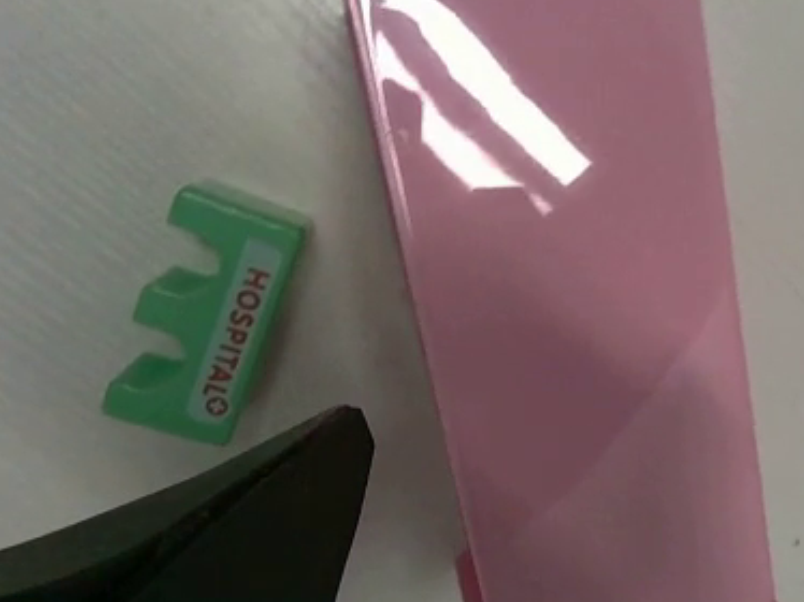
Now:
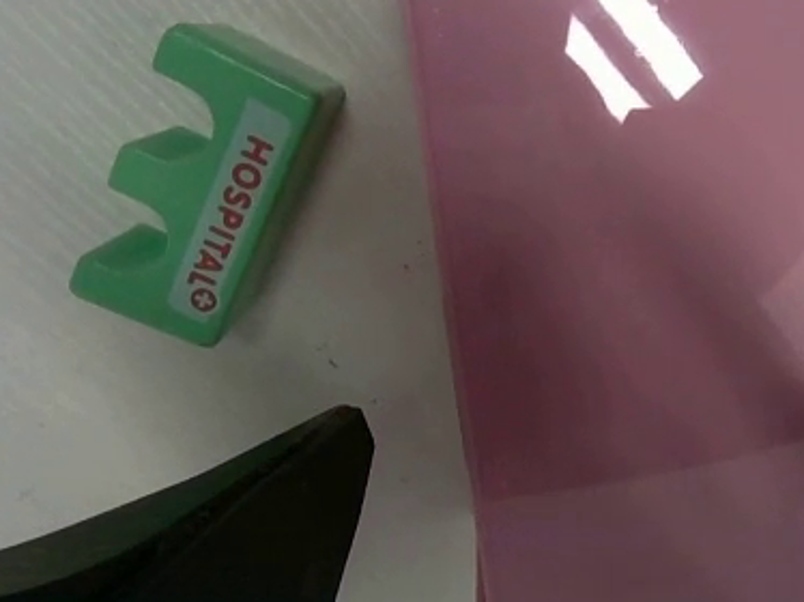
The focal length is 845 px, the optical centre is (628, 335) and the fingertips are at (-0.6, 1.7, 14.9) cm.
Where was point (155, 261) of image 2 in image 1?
[174, 378]
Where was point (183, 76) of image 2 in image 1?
[194, 226]
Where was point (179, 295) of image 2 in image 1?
[196, 405]
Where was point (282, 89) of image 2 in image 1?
[274, 228]
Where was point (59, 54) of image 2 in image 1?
[71, 219]
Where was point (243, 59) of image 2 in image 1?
[241, 208]
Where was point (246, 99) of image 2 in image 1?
[245, 239]
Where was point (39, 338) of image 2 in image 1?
[57, 463]
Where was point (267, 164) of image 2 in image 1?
[265, 288]
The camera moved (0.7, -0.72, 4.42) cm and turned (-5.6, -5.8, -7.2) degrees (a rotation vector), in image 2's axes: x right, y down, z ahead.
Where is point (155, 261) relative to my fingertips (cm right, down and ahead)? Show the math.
In image 1: (174, 378)
Lens distortion: small
Without the rotation = (174, 378) rotated by (5.6, 5.8, 7.2) degrees = (281, 246)
Disparity in x = 281 - 155 = 126 px
Pixels from centre = 281 - 628 = -347 px
Depth = (focal length · move right - pixels from centre · move ahead) / disparity = (845 · 0.7 - (-347) · 4.42) / 126 = (591.5 - (-1533.74)) / 126 = 2125.24 / 126 = 16.9 cm
Right of the camera = (x - centre x) · depth / focal length = (155 - 628) · 16.9 / 845 = -9.5 cm
Down from the camera = (y - centre y) · depth / focal length = (261 - 335) · 16.9 / 845 = -1.5 cm
From the fingertips = (right, down, depth) - fingertips = (-9.5, -1.5, 16.9) - (-0.6, 1.7, 14.9) = (-8.9, -3.2, 2.0) cm
Is that point where the fingertips would close? no
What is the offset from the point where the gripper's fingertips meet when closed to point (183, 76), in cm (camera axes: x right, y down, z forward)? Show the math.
In image 1: (194, 226)
Lens distortion: small
Without the rotation = (194, 226) rotated by (5.6, 5.8, 7.2) degrees = (311, 100)
Disparity in x = 311 - 183 = 128 px
Pixels from centre = 311 - 628 = -317 px
Depth = (focal length · move right - pixels from centre · move ahead) / disparity = (845 · 0.7 - (-317) · 4.42) / 128 = (591.5 - (-1401.14)) / 128 = 1992.64 / 128 = 15.6 cm
Right of the camera = (x - centre x) · depth / focal length = (183 - 628) · 15.6 / 845 = -8.2 cm
Down from the camera = (y - centre y) · depth / focal length = (76 - 335) · 15.6 / 845 = -4.8 cm
From the fingertips = (right, down, depth) - fingertips = (-8.2, -4.8, 15.6) - (-0.6, 1.7, 14.9) = (-7.6, -6.5, 0.7) cm
Is that point where the fingertips would close? no
